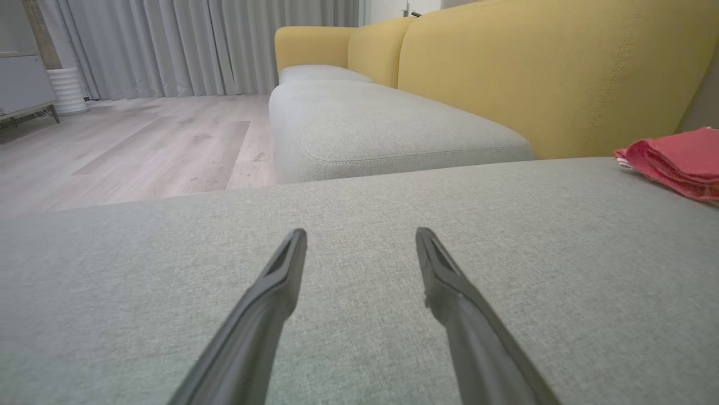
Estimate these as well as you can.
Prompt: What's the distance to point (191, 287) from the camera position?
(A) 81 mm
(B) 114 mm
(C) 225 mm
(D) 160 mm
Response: (D) 160 mm

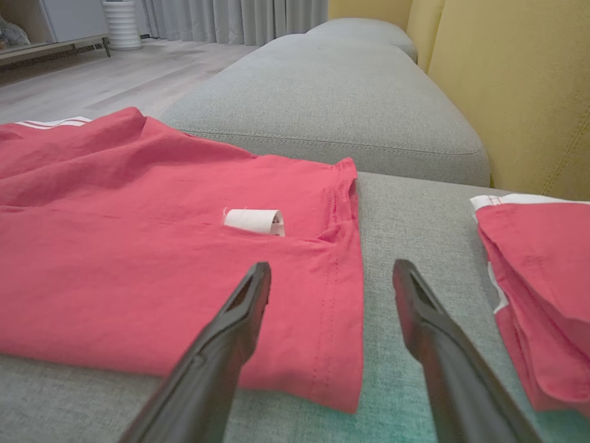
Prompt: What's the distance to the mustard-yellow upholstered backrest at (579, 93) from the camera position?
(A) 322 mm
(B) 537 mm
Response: (A) 322 mm

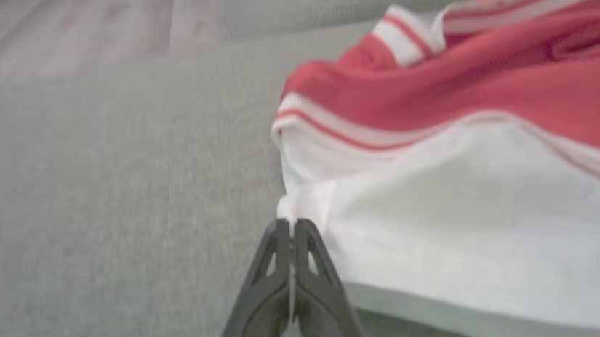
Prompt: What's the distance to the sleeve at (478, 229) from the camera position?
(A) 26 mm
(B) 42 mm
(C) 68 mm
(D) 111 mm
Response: (D) 111 mm

